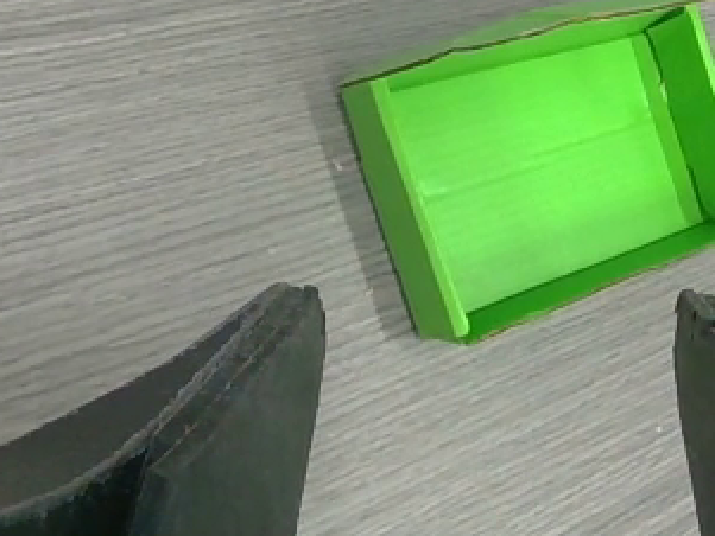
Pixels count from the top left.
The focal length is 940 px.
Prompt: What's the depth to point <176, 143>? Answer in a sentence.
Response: It's about 267 mm away.

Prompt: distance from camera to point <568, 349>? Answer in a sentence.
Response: I'd say 305 mm.

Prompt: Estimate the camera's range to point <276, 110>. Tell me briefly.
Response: 277 mm.

